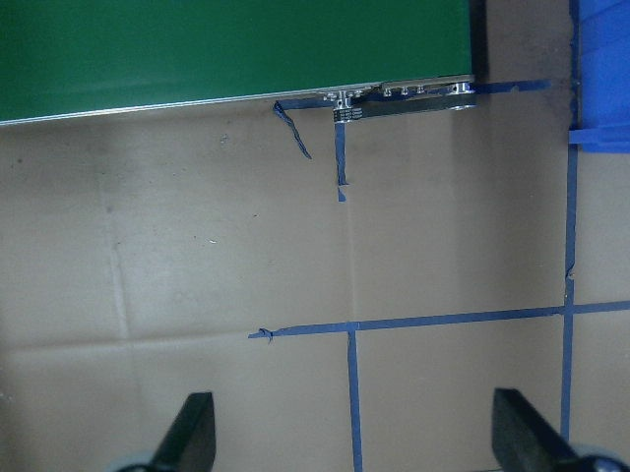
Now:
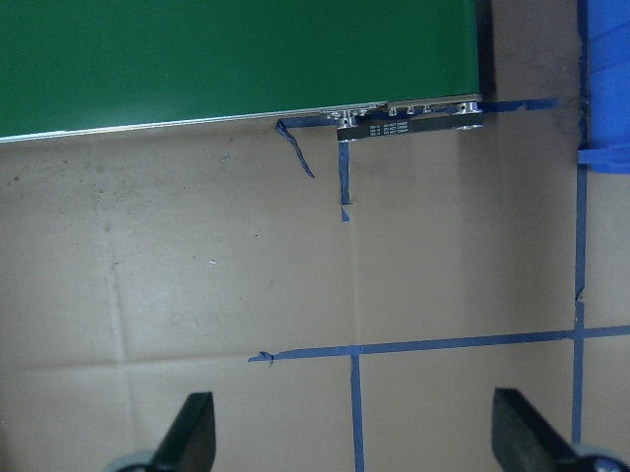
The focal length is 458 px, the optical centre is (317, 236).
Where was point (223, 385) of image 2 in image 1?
[224, 362]
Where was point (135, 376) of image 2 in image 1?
[138, 353]
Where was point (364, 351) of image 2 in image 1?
[360, 328]
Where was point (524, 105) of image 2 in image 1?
[516, 86]
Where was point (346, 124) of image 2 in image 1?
[341, 105]
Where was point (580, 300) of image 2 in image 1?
[570, 277]
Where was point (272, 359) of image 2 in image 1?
[271, 336]
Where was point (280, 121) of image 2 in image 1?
[277, 102]
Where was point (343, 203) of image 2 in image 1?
[339, 183]
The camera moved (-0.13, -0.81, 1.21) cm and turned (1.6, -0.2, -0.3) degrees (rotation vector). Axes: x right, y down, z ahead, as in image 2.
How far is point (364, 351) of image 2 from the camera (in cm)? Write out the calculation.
Match in image 1: (360, 328)
Lens distortion: small
With the camera's turn undone = (360, 328) rotated by (-1.6, 0.2, 0.3) degrees = (361, 342)
Disparity in y = 342 - 351 = -9 px, too small to triangulate
Depth by eye: about 48.7 cm
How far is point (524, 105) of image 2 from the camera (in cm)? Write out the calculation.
Match in image 1: (516, 86)
Lens distortion: small
With the camera's turn undone = (516, 86) rotated by (-1.6, 0.2, 0.3) degrees = (517, 101)
Disparity in x = 517 - 524 = -7 px, too small to triangulate
Depth by eye: about 44.8 cm
